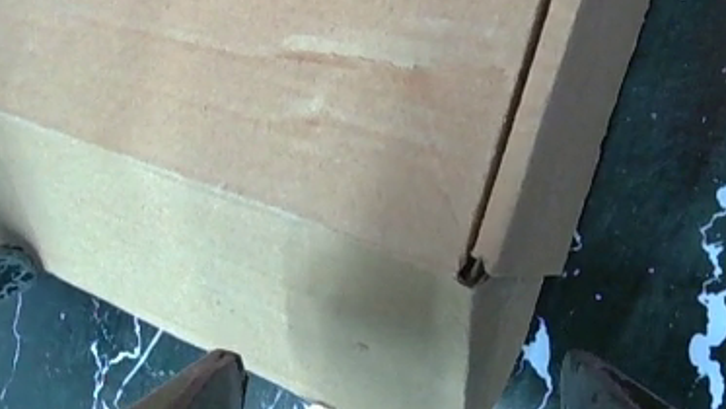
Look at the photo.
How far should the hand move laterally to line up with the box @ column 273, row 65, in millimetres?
left by 26 mm

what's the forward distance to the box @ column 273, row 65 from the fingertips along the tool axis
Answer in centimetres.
5.0 cm

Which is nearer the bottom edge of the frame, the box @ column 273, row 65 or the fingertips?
the fingertips

